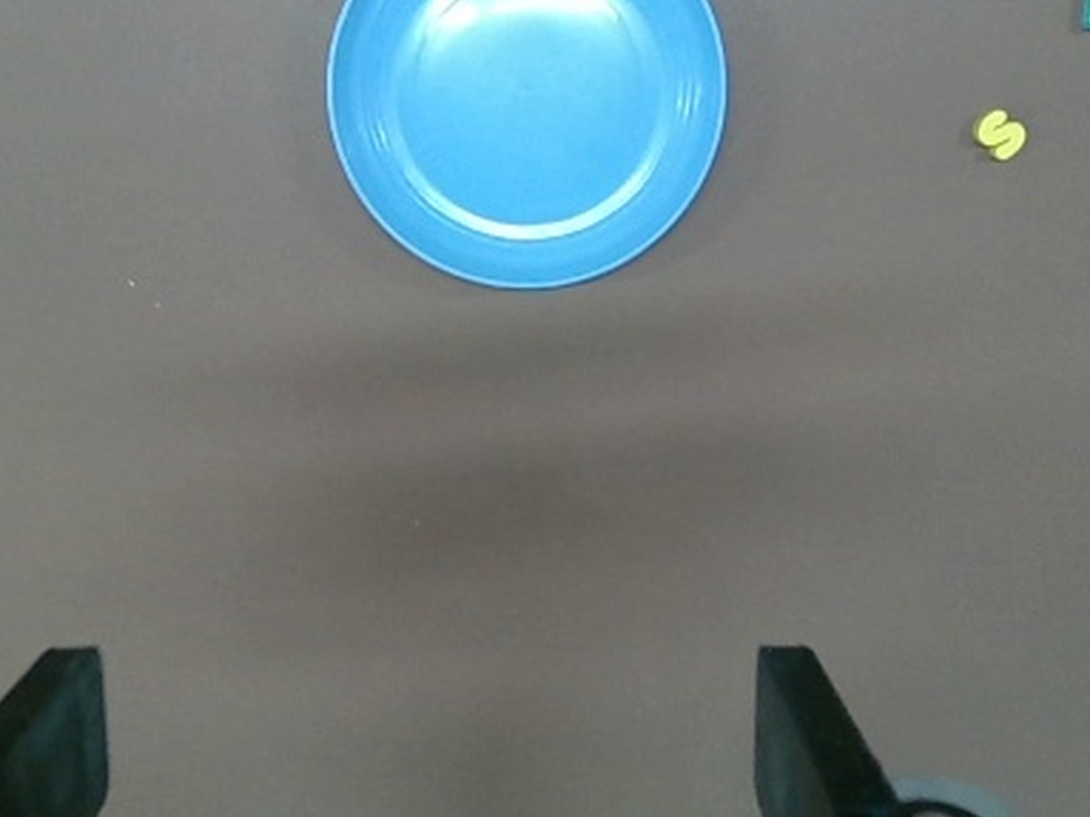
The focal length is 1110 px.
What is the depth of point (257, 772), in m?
0.64
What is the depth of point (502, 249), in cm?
56.9
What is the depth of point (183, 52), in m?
0.57
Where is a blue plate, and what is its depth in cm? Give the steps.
Position in the image: (530, 78)
Opposite edges: (328, 86), (724, 86)
Apparent span = 724 - 328 = 396 px
Real span ~ 19.6 cm
Depth = focal length * real span / apparent span = 1110 * 19.6 / 396 = 54.9 cm
